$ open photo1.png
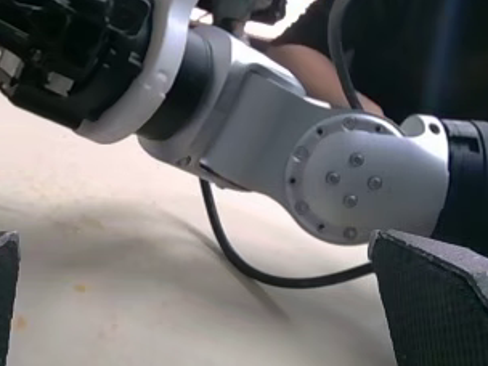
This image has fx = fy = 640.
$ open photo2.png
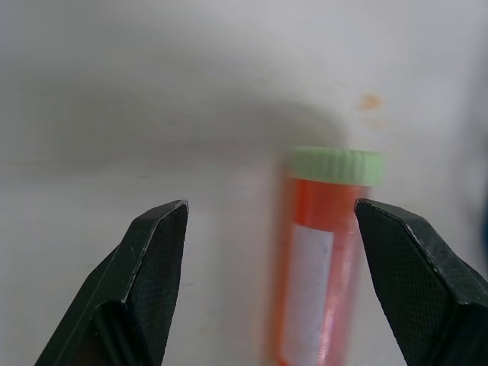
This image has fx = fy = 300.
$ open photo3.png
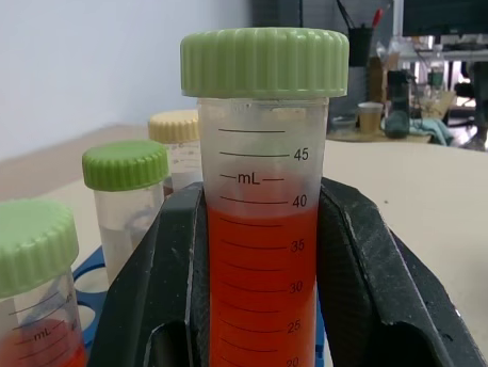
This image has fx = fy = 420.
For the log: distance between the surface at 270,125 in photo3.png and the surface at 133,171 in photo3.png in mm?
about 94 mm
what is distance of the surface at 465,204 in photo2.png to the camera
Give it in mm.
about 155 mm
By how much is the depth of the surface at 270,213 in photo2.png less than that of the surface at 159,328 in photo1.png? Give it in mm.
132 mm
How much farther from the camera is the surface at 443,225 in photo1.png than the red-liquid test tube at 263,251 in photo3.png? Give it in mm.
198 mm
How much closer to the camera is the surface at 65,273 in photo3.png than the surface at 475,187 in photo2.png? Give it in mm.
45 mm
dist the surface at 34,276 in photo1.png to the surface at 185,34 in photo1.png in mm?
about 129 mm
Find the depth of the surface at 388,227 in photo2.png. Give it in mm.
about 80 mm
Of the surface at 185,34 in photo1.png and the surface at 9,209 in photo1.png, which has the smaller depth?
the surface at 185,34 in photo1.png
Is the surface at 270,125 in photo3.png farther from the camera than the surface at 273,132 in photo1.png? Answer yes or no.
no
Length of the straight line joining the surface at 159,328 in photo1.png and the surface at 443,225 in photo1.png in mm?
about 127 mm
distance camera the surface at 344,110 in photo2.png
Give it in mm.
about 139 mm
